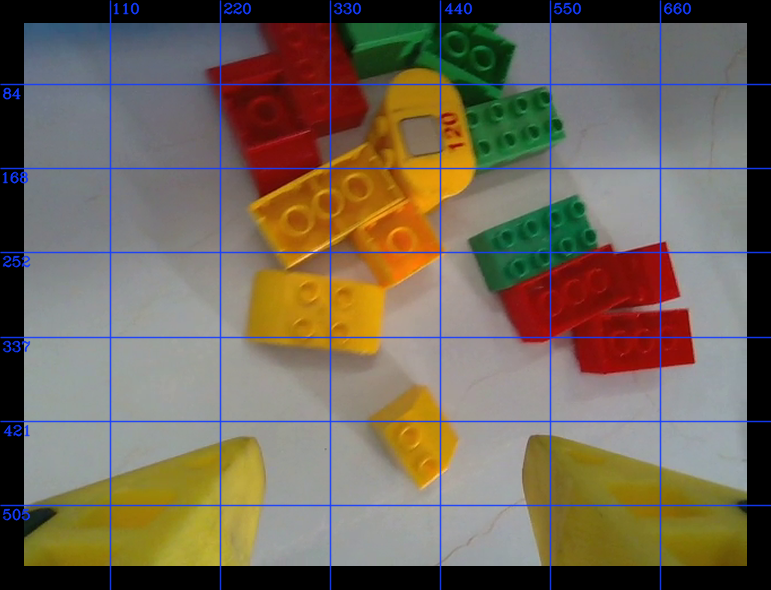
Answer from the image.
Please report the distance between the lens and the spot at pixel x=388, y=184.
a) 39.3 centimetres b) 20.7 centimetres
b) 20.7 centimetres
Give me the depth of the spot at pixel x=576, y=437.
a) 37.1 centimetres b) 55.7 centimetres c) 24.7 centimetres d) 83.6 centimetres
c) 24.7 centimetres
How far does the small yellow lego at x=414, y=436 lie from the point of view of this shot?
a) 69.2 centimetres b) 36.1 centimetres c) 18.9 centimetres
c) 18.9 centimetres
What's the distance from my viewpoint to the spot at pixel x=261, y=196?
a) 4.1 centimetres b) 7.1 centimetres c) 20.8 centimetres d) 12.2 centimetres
c) 20.8 centimetres
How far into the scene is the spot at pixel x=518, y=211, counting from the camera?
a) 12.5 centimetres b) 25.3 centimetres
b) 25.3 centimetres
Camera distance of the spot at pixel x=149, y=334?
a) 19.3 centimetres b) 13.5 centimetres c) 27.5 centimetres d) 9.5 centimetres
a) 19.3 centimetres
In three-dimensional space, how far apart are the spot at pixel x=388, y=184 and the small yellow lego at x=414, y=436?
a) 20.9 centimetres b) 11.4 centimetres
b) 11.4 centimetres
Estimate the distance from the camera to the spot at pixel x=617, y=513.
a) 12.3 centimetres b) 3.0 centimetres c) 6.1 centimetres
c) 6.1 centimetres
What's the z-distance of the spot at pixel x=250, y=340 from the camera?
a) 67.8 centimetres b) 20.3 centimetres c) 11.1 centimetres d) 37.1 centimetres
b) 20.3 centimetres
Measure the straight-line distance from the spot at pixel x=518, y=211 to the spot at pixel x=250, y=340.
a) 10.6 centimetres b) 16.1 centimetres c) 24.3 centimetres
b) 16.1 centimetres
